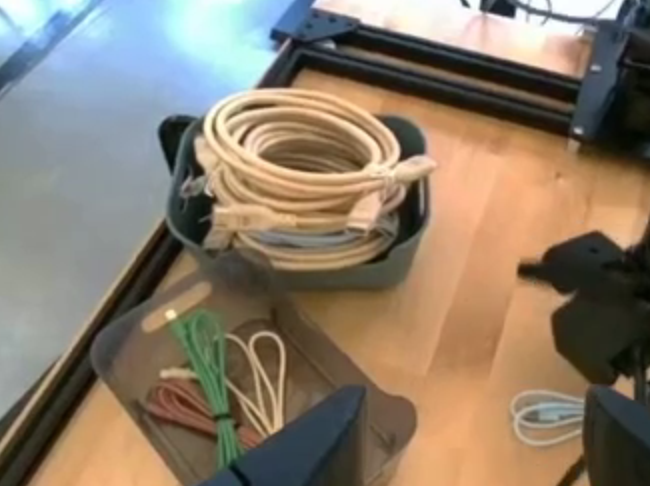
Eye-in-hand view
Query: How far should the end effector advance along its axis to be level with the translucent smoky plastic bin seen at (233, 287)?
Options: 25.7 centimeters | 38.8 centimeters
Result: 38.8 centimeters
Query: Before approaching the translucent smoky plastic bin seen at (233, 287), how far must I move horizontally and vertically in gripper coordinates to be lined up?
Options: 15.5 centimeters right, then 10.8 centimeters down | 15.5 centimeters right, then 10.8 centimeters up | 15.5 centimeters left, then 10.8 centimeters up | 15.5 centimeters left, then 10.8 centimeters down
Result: 15.5 centimeters left, then 10.8 centimeters down
